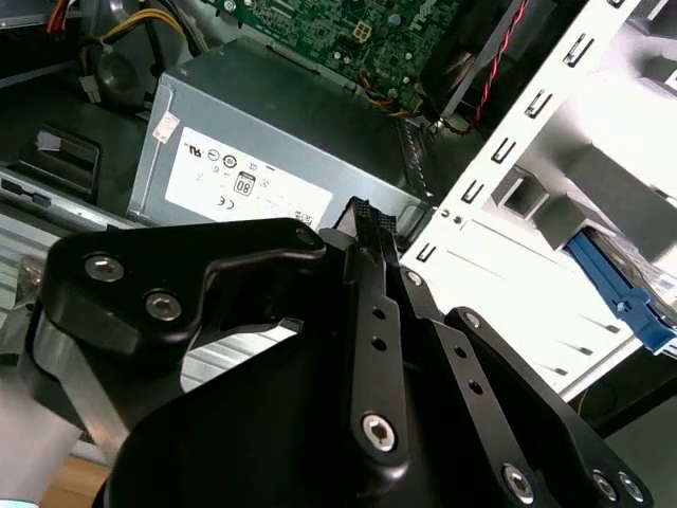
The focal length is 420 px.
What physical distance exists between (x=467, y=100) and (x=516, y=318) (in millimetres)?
334

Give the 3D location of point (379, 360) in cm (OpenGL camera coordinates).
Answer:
(0.8, -2.0, -7.8)

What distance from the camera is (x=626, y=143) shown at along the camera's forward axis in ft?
1.102

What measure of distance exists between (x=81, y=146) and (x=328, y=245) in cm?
15.8

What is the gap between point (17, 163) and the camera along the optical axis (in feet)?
0.699

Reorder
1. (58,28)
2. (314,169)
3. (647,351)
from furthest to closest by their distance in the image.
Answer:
(647,351) > (58,28) > (314,169)

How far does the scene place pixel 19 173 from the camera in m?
0.209

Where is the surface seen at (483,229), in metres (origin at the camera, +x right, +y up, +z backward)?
(0.139, 0.021, -0.394)

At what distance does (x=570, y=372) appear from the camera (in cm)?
49.2

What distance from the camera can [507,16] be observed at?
160 mm

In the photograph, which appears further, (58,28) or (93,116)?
(93,116)

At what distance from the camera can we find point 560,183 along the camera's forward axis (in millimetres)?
359

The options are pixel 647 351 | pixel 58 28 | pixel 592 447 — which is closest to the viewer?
pixel 592 447

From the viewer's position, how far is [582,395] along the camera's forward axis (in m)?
1.661

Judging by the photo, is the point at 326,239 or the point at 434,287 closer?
the point at 326,239

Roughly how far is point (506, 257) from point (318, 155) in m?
0.278

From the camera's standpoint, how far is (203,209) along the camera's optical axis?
0.218 meters

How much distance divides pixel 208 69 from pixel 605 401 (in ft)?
6.543

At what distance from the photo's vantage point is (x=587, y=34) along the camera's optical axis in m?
0.152

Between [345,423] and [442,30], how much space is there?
29.8 centimetres

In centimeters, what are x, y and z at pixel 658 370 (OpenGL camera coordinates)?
(122.2, -45.3, -157.2)

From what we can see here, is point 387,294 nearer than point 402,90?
Yes

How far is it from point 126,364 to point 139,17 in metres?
0.260
